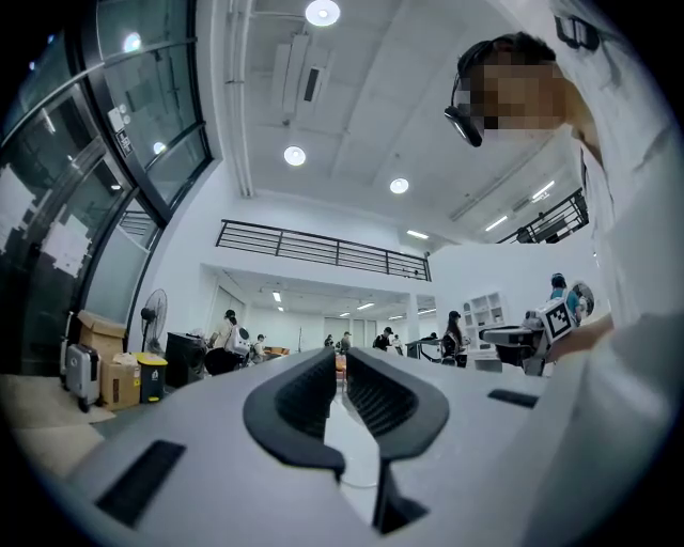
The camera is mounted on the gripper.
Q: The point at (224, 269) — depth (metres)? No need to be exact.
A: 3.3 m
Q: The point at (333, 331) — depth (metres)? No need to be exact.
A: 7.8 m
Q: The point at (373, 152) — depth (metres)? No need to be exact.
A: 4.1 m
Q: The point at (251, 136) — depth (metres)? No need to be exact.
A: 3.3 m
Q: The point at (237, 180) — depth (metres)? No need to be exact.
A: 3.6 m
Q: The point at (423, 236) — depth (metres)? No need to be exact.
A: 6.2 m
